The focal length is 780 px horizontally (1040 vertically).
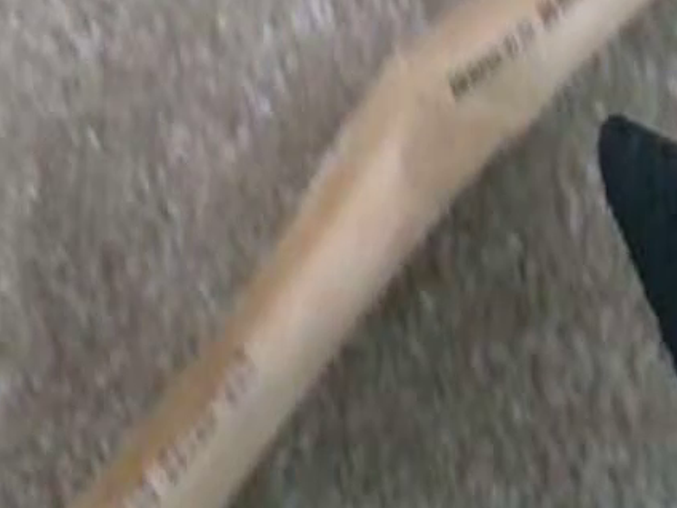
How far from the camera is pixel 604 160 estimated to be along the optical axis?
125 millimetres

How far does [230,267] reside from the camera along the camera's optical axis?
0.413 ft

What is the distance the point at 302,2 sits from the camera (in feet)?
0.42

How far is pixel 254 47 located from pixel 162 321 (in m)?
0.04

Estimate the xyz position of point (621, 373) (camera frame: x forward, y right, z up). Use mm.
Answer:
(124, 41, -13)

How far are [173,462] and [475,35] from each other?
0.215 feet

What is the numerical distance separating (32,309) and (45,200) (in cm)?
1.4

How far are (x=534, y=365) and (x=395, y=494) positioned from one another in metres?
0.03

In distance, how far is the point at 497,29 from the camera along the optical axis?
11.9 cm

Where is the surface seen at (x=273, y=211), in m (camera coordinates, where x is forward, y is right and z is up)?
(0.127, -0.011, 0.005)

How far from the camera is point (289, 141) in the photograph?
0.419ft

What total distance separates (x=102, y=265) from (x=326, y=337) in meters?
0.04

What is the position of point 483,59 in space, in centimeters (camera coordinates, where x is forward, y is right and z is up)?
(11.9, 2.1, 2.2)

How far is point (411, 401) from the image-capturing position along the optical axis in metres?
0.12

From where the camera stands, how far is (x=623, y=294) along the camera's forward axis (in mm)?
126

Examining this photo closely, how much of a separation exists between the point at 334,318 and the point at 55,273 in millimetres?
47

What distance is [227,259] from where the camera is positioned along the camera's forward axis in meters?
0.13

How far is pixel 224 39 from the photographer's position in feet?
0.42
